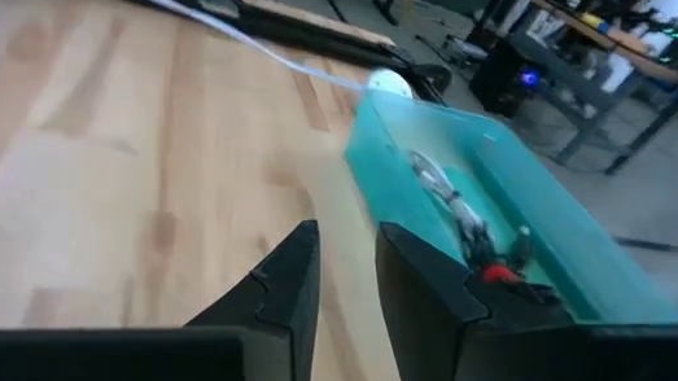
please estimate depth for the point at <74, 284>
I need it in cm.
Answer: 22.1
which is deeper the point at <634, 127> or the point at <152, 180>
Answer: point at <634, 127>
Looking from the camera, how much further away is the point at <559, 127> than the point at <401, 300>? I need it in cm.
Answer: 347.3
Give me the range from the camera to the point at <366, 250>. I need it in cm.
Answer: 33.5
Would the point at <58, 117> be more than 60 cm from the camera in this shot?
Answer: No
How distant is the point at <366, 250> from the point at <152, 180>? I need it in cm.
Answer: 16.9
